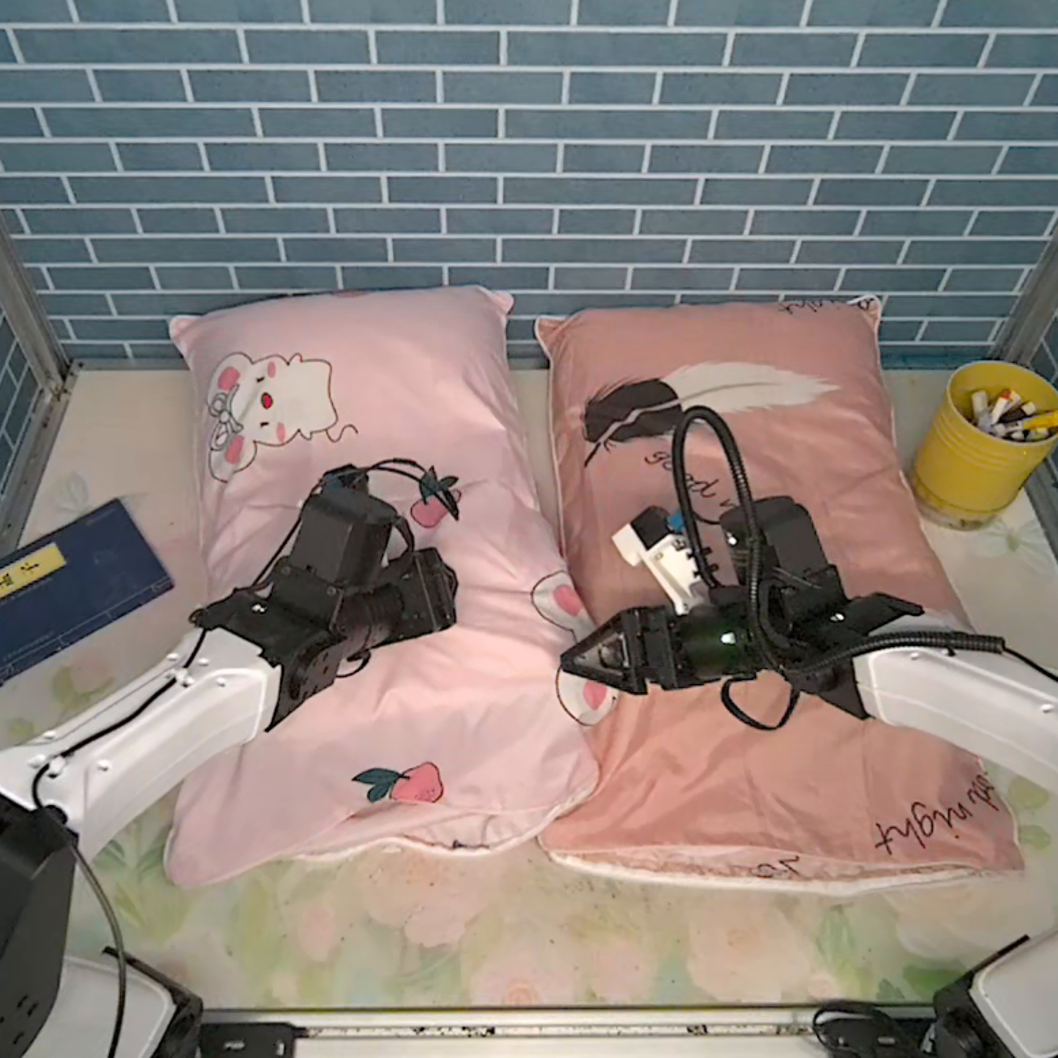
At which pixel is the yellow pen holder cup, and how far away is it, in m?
(989, 431), 0.994 m
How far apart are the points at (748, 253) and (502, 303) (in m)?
0.290
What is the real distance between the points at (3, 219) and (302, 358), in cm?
37.7
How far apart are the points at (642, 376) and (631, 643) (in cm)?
42.5
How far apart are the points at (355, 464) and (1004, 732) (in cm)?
49.4
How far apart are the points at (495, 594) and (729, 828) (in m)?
0.283
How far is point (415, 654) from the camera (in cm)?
84.2
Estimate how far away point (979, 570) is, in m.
1.067
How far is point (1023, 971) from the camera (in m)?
0.607
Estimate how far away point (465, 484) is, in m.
0.976
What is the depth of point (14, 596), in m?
1.015
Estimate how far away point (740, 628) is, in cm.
75.9
